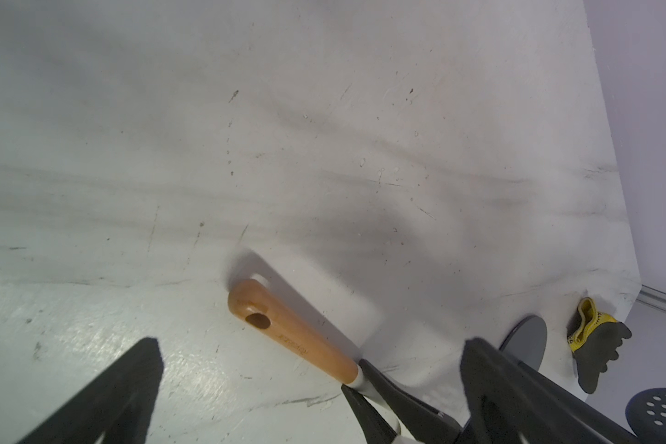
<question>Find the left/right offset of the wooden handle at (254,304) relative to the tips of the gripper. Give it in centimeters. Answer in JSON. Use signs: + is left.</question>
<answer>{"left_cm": 3.6}</answer>
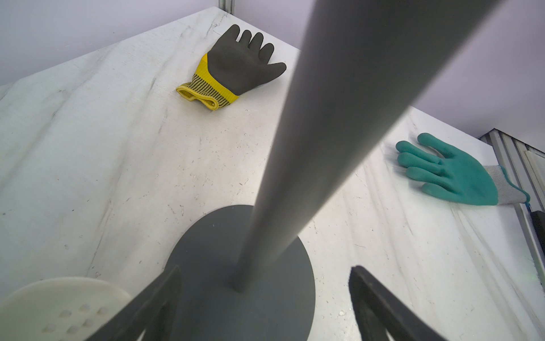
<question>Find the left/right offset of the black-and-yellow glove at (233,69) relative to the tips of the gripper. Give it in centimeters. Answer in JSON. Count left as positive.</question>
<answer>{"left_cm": 5.7}</answer>
